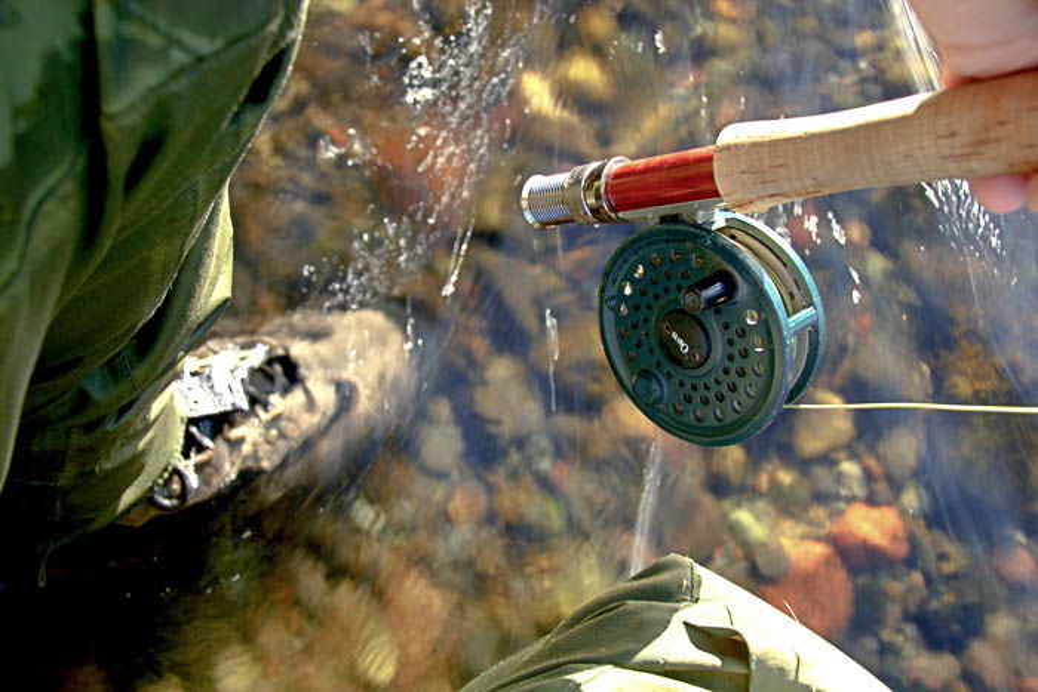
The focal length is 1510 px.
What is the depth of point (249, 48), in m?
0.358
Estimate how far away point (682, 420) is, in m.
0.583
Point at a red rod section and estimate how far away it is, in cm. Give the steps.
Pixel: (662, 180)
Endpoints: (605, 191), (712, 171)
Span in pixels = √((712 − 605)² + (191 − 171)²) = 109 px
True span ≈ 3.9 cm
Distance = focal length × true span / span in pixels = 1510 × 3.9 / 109 = 54.0 cm
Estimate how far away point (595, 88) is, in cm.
81.0
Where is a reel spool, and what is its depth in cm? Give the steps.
Pixel: (709, 325)
Endpoints: (647, 230), (774, 417)
Span in pixels = √((774 − 647)² + (417 − 230)²) = 226 px
True span ≈ 8.5 cm
Distance = focal length × true span / span in pixels = 1510 × 8.5 / 226 = 56.8 cm
